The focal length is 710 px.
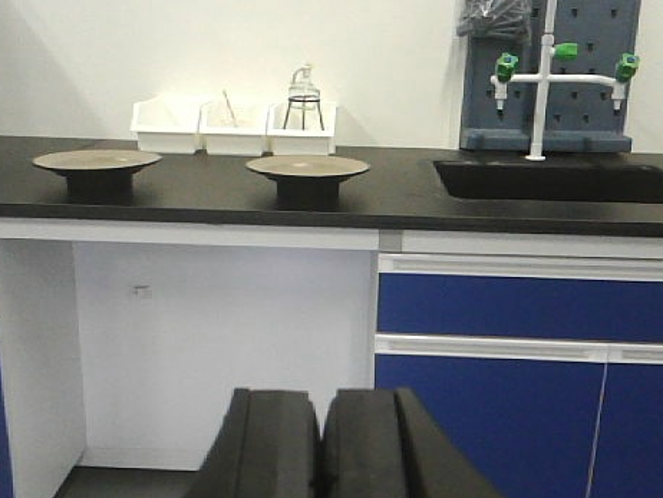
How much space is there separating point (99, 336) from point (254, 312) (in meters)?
0.367

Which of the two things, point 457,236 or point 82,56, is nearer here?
point 457,236

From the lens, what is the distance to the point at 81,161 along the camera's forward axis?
51.51 inches

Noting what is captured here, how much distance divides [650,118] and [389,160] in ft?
2.339

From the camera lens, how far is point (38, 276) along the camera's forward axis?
1414 mm

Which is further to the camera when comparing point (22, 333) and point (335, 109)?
point (335, 109)

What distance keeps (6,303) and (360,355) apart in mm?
752

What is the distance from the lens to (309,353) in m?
1.631

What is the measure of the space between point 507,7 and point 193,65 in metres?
0.787

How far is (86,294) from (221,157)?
43.9cm

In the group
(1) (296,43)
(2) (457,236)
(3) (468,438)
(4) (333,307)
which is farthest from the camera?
(1) (296,43)

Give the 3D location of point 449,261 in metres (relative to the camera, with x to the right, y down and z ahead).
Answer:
(0.196, 0.022, 1.177)

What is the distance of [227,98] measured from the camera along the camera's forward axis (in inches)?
70.47

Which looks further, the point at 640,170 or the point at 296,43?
the point at 296,43

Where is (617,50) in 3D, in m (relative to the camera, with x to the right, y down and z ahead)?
(0.696, -0.482, 1.750)

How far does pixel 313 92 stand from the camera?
1702 millimetres

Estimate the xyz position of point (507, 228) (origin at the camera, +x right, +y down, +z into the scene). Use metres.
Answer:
(0.280, -0.032, 1.135)

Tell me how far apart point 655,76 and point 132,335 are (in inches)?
56.25

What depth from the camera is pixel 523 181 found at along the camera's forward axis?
5.416 feet

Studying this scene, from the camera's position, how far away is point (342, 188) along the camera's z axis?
1.337m

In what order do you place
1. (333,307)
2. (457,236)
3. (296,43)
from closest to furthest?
(457,236) → (333,307) → (296,43)

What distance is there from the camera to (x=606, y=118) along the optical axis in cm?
179.2

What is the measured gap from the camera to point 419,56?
70.79 inches
